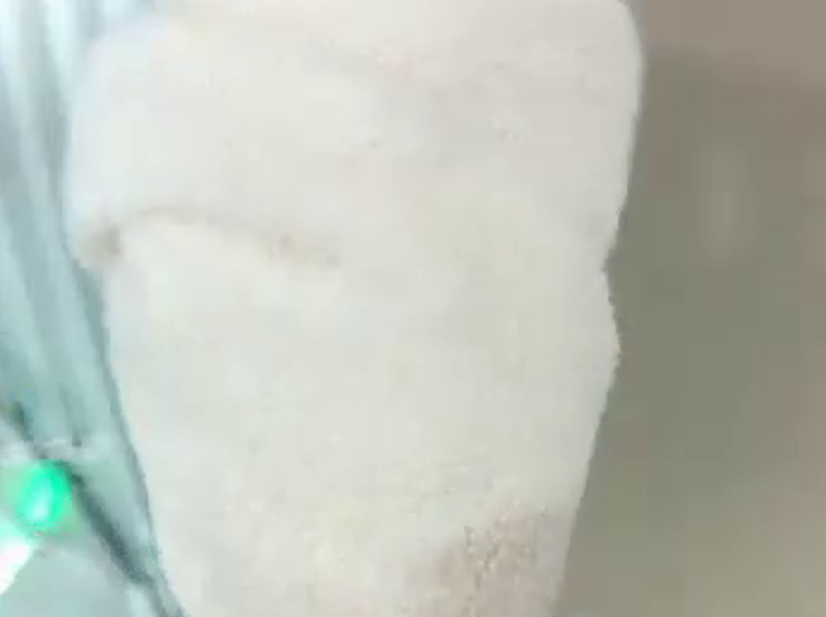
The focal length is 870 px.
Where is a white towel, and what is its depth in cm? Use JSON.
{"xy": [348, 159], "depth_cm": 9.2}
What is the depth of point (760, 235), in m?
0.274
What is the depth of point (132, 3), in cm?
37.5
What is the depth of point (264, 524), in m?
0.099
